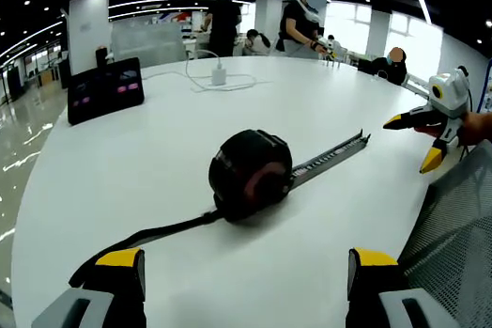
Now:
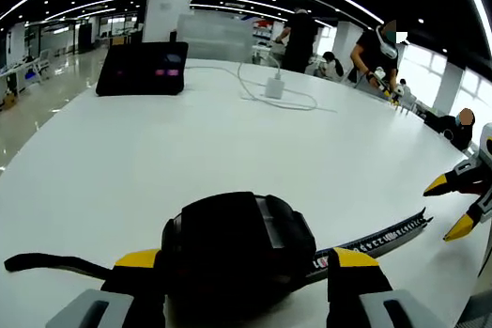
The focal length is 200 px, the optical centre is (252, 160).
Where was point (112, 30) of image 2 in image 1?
[38, 67]
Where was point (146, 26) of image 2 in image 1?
[71, 52]
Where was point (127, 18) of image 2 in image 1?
[49, 50]
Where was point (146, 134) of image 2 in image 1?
[138, 139]
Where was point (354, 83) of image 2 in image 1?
[283, 51]
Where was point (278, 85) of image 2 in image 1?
[221, 72]
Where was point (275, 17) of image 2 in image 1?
[192, 7]
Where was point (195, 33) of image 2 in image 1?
[125, 45]
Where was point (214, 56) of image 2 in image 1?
[150, 63]
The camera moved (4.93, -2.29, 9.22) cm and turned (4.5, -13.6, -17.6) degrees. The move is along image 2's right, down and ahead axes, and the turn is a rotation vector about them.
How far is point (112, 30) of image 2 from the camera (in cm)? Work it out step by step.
In image 1: (38, 67)
Lens distortion: too large to triangulate
Estimated depth: about 354.0 cm
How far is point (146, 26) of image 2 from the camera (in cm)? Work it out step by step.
In image 1: (71, 52)
Lens distortion: too large to triangulate
Estimated depth: about 345.5 cm
